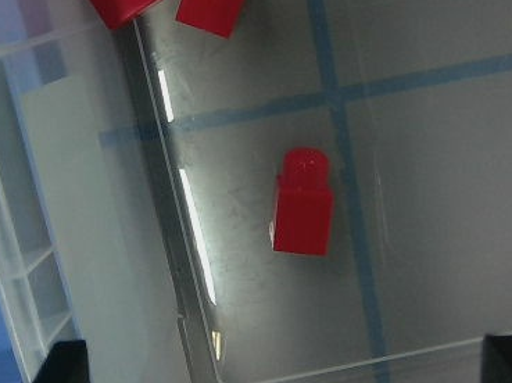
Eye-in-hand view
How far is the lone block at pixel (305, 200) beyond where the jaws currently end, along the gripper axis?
7.9 inches in the pointing direction.
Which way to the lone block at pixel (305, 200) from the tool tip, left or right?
Right, judging by the image.
